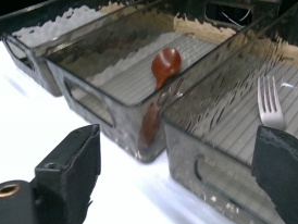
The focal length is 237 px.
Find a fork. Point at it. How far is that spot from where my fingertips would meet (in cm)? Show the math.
Where the fingertips would meet: at (171, 135), depth ≈ 11.2 cm
Fork: at (269, 102), depth ≈ 26.8 cm
Forward = object depth - fingertip depth = 26.8 - 11.2 = 15.6 cm
Right of the fingertips ≈ 12.3 cm
Down from the fingertips ≈ -2.8 cm
Straight-line distance = sqrt(forward^2 + right^2 + down^2) = sqrt(15.6^2 + 12.3^2 + (-2.8)^2) = 20.1 cm
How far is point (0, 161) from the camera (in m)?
0.259
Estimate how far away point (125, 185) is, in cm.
21.7
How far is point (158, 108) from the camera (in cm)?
19.9
